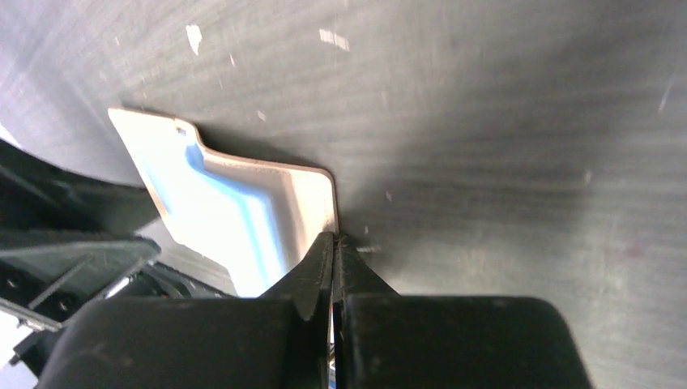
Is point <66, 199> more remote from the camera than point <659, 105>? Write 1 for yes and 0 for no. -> 1
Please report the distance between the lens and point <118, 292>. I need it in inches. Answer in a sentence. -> In camera coordinates, point <118, 292> has a depth of 17.6 inches.
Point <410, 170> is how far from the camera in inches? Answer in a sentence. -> The estimated depth of point <410, 170> from the camera is 4.2 inches.
